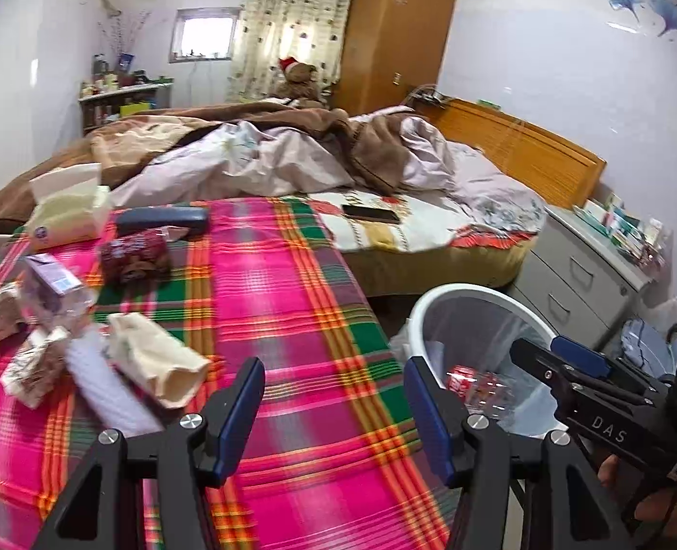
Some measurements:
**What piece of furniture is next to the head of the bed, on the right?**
A grey nightstand with drawers is next to the head of the bed.

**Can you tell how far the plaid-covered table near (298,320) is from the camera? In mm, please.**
approx. 288 millimetres

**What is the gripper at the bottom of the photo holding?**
Nothing.

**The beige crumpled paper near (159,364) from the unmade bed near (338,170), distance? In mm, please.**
approx. 791 millimetres

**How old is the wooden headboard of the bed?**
Can't tell from the photo.

